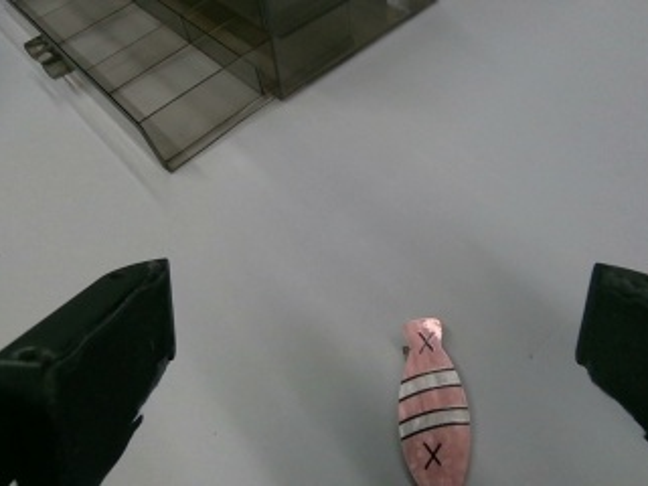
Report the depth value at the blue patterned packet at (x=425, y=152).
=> I can't spot any blue patterned packet.
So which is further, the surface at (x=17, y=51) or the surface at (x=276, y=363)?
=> The surface at (x=17, y=51).
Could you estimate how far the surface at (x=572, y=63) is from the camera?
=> 0.237 metres.
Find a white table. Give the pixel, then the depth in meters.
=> (x=509, y=183), 0.197 metres
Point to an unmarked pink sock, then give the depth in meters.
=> I can't answer that: there isn't an unmarked pink sock in the photo.
